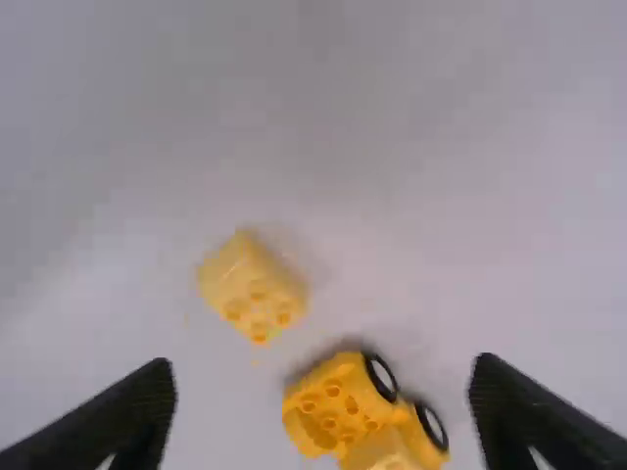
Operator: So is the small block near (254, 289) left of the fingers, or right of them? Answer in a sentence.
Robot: The small block near (254, 289) lies to the gripper's left.
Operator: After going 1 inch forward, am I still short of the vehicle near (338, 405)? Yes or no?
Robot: Yes.
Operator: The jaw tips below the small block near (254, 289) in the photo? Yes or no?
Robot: Yes.
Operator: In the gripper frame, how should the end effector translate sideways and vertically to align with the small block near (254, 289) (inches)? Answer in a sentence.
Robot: The alignment correction needed for the small block near (254, 289) in the tool frame is 1.2 inches left and 0.8 inches down.
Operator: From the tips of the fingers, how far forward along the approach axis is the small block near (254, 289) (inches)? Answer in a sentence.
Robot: The remaining forward travel before the fingers are even with the small block near (254, 289) is 2.7 inches.
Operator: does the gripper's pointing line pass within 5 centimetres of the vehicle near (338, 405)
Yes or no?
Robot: No.
